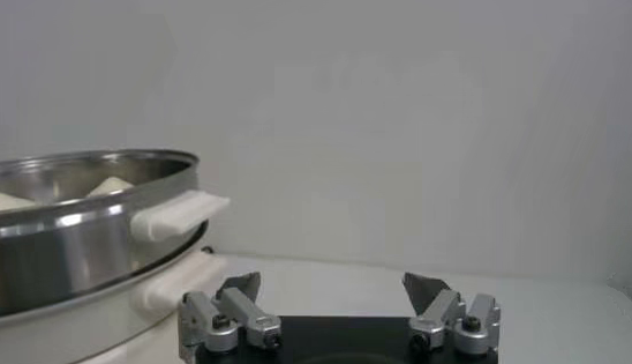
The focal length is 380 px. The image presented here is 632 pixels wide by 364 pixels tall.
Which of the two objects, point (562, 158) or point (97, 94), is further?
point (97, 94)

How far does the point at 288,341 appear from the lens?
147 mm

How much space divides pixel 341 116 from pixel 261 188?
18.7 cm

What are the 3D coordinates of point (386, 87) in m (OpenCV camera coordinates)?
(0.104, -0.139, 0.560)

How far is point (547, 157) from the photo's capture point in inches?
20.65

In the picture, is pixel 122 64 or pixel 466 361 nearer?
pixel 466 361

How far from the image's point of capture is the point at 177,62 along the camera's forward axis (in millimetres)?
645

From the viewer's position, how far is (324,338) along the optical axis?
0.149m

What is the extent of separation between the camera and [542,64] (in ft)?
1.643

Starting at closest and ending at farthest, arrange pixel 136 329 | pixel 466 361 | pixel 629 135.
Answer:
1. pixel 466 361
2. pixel 136 329
3. pixel 629 135

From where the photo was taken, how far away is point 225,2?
0.601 metres

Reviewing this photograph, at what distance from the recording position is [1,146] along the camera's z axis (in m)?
0.793

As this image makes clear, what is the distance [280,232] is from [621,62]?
21.26 inches

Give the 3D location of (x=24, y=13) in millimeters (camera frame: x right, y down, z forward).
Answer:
(-544, -314, 706)

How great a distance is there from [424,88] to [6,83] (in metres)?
0.807

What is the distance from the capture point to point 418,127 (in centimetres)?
56.1

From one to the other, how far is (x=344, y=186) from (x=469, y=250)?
0.219m

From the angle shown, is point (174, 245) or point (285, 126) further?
point (285, 126)

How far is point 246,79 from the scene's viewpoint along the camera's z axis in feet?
2.025

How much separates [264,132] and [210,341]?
20.15 inches

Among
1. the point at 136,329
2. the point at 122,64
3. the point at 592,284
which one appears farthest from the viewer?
the point at 122,64

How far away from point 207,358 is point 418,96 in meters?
0.493

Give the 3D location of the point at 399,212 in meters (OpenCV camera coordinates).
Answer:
(0.132, 0.048, 0.598)
